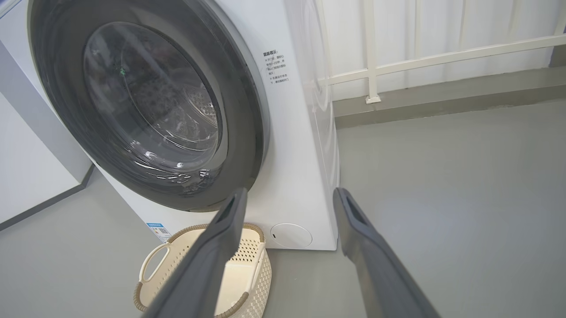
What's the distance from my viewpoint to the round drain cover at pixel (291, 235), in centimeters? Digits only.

53.0

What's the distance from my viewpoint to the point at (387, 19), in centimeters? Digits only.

91.8

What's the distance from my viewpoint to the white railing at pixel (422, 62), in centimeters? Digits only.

97.1

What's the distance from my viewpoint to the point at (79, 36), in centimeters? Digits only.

34.3

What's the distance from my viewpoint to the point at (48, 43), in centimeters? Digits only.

34.3

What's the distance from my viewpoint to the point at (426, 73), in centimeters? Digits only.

106.2

